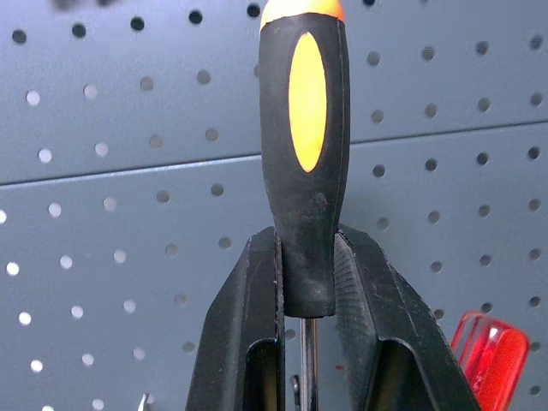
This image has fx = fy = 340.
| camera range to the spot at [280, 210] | 8.8 cm. |
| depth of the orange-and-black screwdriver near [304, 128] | 8.1 cm. |
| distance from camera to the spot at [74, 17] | 14.3 cm. |
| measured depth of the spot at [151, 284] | 16.1 cm. |
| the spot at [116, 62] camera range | 14.8 cm. |
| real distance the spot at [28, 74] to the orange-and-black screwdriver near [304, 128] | 13.9 cm. |
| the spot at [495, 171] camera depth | 16.2 cm. |
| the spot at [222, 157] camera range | 15.5 cm. |
